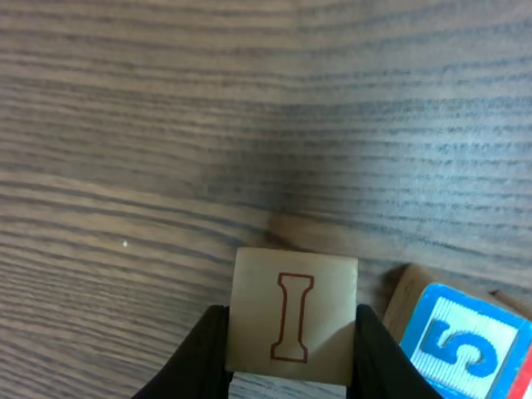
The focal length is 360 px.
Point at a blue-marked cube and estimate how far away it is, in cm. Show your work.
Location: (464, 343)
Endpoints: (407, 324), (516, 371)
Apparent size = √((516 − 407)² + (371 − 324)²) = 119 px
Physical size ≈ 3.0 cm
Distance = focal length × physical size ÷ apparent size = 360 × 3.0 ÷ 119 = 9.1 cm
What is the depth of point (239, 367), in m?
0.082
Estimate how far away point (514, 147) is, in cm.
12.2
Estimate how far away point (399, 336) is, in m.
0.103
